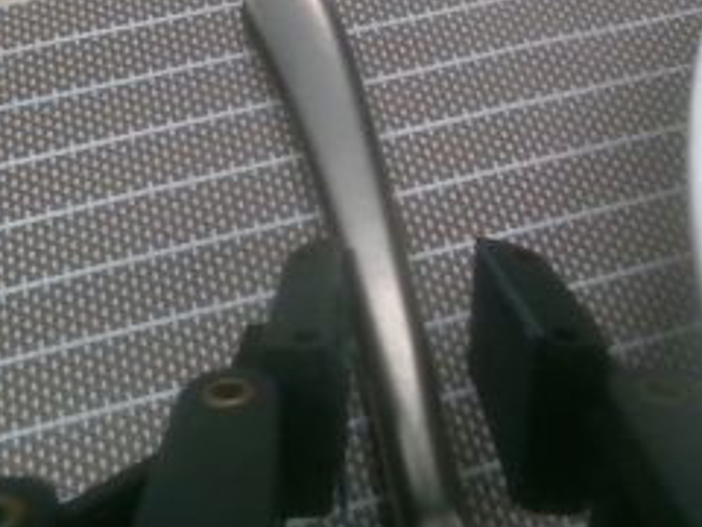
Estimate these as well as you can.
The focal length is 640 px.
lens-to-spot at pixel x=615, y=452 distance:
64 mm
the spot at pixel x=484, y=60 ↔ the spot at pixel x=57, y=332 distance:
95 mm
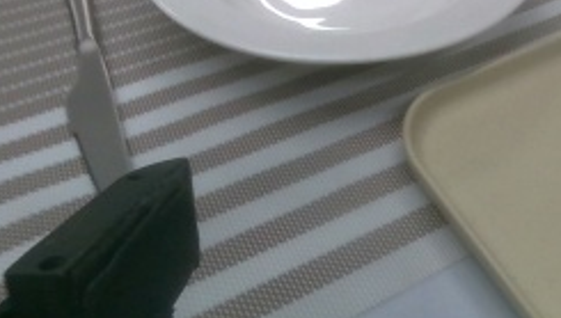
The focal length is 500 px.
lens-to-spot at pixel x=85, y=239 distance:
70 mm
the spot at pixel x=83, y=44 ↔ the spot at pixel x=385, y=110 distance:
155 mm
